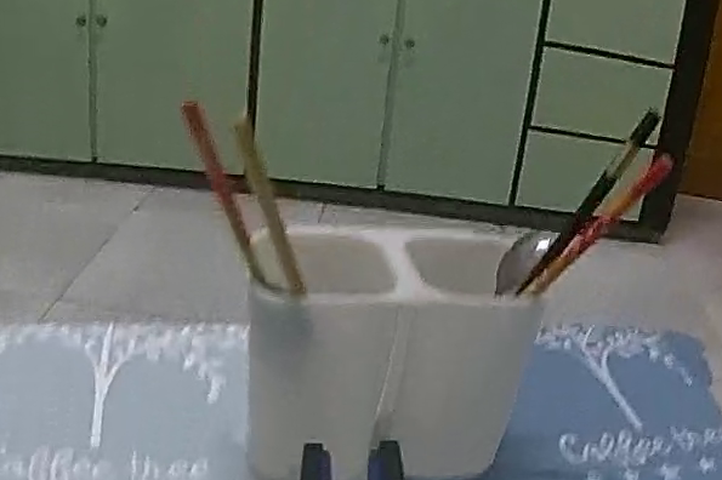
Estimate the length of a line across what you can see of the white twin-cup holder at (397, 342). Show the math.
True span ≈ 13.9 cm
Opposite edges: (248, 360), (524, 367)
Apparent span = √((524 − 248)² + (367 − 360)²) = 276 px
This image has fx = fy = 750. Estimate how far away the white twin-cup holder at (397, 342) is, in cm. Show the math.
Depth = focal length × true span ÷ apparent span = 750 × 13.9 ÷ 276 = 37.8 cm
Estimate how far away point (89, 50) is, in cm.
191.2
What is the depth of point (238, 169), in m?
2.036
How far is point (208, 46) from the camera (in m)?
1.885
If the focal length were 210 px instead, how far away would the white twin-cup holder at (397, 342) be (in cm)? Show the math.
Depth = focal length × true span ÷ apparent span = 210 × 13.9 ÷ 276 = 10.6 cm
